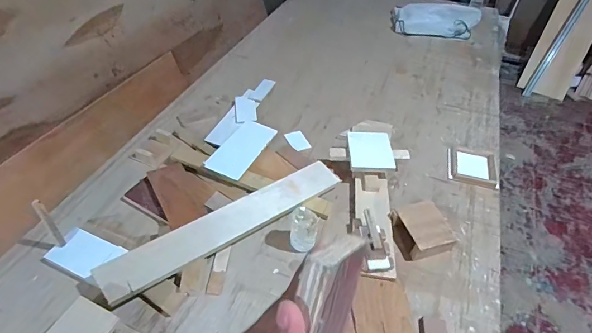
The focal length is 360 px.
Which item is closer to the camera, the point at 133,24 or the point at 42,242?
the point at 42,242

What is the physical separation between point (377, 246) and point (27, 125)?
1.397 m

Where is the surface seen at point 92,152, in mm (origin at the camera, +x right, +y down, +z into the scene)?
(-905, -61, 1617)

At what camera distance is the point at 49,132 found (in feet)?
4.795

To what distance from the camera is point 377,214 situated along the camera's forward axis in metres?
0.967

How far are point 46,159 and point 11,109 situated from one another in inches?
8.73

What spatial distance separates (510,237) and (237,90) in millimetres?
1421

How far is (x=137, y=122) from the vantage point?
1.785 m

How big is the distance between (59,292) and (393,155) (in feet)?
3.007

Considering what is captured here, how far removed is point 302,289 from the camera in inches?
8.36

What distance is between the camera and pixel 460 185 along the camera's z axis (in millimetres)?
1107

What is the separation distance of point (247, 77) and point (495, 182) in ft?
3.103

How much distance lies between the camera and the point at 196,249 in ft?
2.798

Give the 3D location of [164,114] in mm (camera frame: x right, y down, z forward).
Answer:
(-468, -184, 1293)

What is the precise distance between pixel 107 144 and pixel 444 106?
1472 millimetres

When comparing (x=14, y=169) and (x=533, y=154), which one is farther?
(x=533, y=154)

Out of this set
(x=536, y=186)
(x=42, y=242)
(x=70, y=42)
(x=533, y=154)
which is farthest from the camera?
(x=533, y=154)

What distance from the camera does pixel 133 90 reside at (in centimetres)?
177.1

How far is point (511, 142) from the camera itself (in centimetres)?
222.7

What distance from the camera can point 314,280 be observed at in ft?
0.683

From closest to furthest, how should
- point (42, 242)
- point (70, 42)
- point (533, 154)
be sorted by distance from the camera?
point (42, 242) → point (70, 42) → point (533, 154)

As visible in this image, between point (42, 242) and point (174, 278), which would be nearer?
point (174, 278)

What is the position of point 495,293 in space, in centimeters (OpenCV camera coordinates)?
(47.3, 30.0, 86.4)
